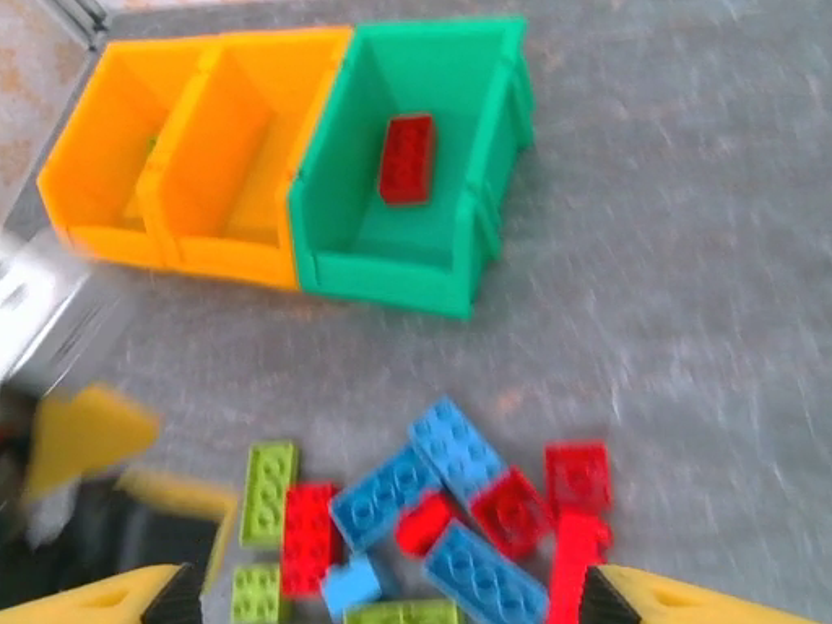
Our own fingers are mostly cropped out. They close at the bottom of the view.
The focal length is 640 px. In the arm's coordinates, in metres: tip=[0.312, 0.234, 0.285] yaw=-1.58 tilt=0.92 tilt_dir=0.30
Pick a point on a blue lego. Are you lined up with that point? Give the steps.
Blue lego: pixel (486, 584)
Spot straight below the gripper: (584, 620)
Gap right in the picture ≈ -0.045 m
Gap up in the picture ≈ 0.018 m
Picture right, in the arm's axes = (cos(yaw), sin(yaw)) = (cos(-1.58), sin(-1.58)) = (-0.009, -1.000)
Picture up, in the arm's axes = (-sin(yaw), cos(yaw)) = (1.000, -0.009)
Move = gap right × picture right + gap up × picture up = -0.045 × (-0.009, -1.000) + 0.018 × (1.000, -0.009) = (0.018, 0.045) m
Target = tip + move = (0.312, 0.234) + (0.018, 0.045) = (0.330, 0.279) m
Distance to move = √(0.018² + 0.045²) = 0.048 m
Lined up (within 0.02 m)? 0.048 ≥ 0.02, so no
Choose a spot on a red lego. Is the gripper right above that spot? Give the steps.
Red lego: pixel (407, 161)
Spot straight below the gripper: (584, 620)
Gap right in the picture ≈ -0.083 m
Gap up in the picture ≈ 0.296 m
Picture right, in the arm's axes = (cos(yaw), sin(yaw)) = (cos(-1.58), sin(-1.58)) = (-0.009, -1.000)
Picture up, in the arm's axes = (-sin(yaw), cos(yaw)) = (1.000, -0.009)
Move = gap right × picture right + gap up × picture up = -0.083 × (-0.009, -1.000) + 0.296 × (1.000, -0.009) = (0.297, 0.080) m
Target = tip + move = (0.312, 0.234) + (0.297, 0.080) = (0.609, 0.314) m
Distance to move = √(0.297² + 0.080²) = 0.308 m
Lined up (within 0.02 m)? 0.308 ≥ 0.02, so no
